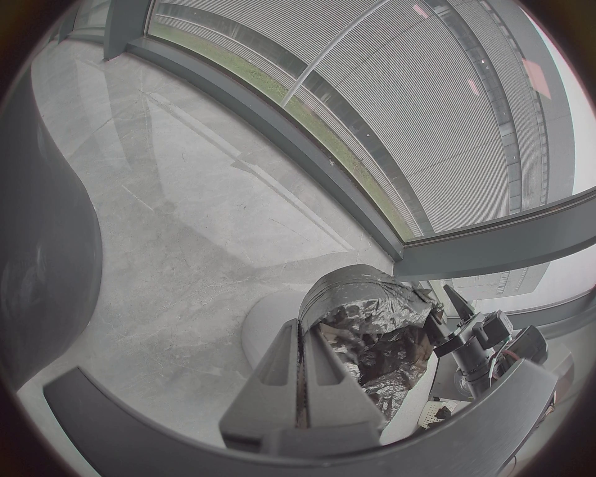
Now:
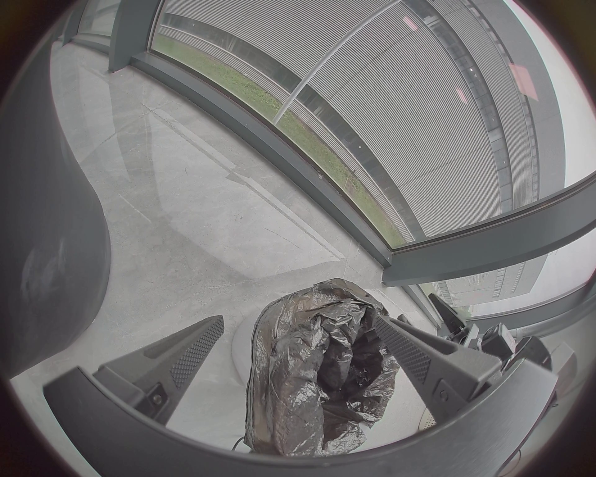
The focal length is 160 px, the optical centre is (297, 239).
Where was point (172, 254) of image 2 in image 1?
[168, 250]
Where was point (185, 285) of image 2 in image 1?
[183, 283]
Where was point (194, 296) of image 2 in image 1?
[193, 295]
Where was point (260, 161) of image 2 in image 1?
[266, 145]
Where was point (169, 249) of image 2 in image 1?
[164, 244]
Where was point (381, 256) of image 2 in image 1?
[392, 250]
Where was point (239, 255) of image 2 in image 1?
[243, 249]
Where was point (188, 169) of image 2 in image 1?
[185, 154]
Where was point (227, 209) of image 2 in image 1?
[228, 198]
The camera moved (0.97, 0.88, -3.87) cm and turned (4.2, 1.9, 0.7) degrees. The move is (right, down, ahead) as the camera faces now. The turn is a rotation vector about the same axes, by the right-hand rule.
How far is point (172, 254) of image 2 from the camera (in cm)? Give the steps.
Same point in image 1: (168, 250)
Lens distortion: too large to triangulate
Depth by eye ≈ 26.1 cm
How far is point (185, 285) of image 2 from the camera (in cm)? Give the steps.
Same point in image 1: (183, 283)
Lens distortion: too large to triangulate
Depth by eye ≈ 26.3 cm
